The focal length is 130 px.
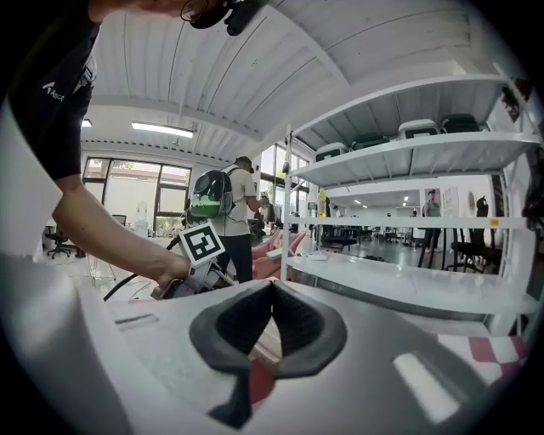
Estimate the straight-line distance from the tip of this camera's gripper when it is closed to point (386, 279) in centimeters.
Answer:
101.2

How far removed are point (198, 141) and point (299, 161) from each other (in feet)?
18.83

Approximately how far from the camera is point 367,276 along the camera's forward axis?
73.2 cm

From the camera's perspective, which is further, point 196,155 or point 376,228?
point 376,228

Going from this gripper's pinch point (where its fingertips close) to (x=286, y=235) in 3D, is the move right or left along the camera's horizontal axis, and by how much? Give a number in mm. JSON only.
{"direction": "right", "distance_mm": 128}

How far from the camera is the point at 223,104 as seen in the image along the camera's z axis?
1.73 meters

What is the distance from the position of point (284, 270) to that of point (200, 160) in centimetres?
411.0

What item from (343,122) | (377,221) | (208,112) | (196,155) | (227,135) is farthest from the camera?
(196,155)

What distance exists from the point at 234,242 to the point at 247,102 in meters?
2.29

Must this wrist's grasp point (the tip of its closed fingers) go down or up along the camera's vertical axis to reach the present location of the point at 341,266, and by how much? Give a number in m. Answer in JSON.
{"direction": "down", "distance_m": 0.358}

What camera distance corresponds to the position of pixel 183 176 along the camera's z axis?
3554 millimetres

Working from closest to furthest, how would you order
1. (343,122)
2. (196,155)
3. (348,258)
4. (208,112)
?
1. (343,122)
2. (348,258)
3. (208,112)
4. (196,155)

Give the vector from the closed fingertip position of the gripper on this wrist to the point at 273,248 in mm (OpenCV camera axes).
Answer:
(12, 430, 1806)

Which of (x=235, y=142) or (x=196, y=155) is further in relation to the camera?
(x=196, y=155)

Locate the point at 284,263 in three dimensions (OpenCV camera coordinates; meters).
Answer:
(0.107, 0.443, 1.161)

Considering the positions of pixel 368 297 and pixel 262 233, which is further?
pixel 262 233

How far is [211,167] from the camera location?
3.90 meters

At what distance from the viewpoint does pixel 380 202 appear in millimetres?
5790

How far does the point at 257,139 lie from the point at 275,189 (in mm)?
3399

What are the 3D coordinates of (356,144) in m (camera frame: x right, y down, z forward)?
(0.681, -0.587, 0.854)

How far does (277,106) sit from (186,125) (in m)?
1.99

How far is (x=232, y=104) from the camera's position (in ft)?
5.82

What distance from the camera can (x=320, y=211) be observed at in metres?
0.98

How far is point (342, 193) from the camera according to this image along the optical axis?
6.69m

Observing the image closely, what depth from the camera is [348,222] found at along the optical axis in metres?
0.74

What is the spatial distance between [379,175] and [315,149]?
0.80 m

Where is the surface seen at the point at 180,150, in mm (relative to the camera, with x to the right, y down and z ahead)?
(-2795, -2004, 3136)
